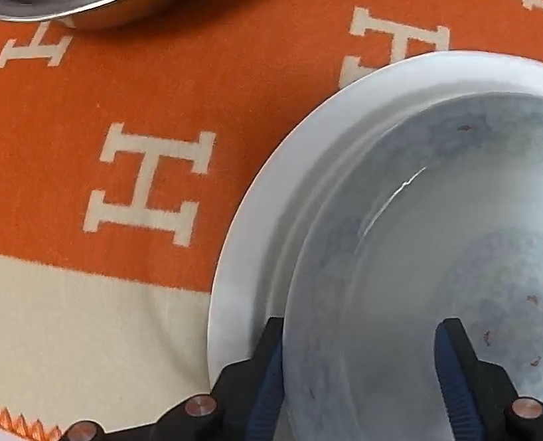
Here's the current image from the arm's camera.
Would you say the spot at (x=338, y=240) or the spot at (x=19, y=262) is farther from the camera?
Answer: The spot at (x=19, y=262)
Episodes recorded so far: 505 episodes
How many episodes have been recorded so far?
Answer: So far, 505 episodes have been recorded.
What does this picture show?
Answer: A gripper is held over a greyish dish resting on a white plate, on an orange and cream cloth patterned with letter H shapes.
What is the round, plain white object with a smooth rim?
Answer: It is a plate.
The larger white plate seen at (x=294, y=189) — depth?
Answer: 13.0 centimetres
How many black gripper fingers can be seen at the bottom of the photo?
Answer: Two fingers
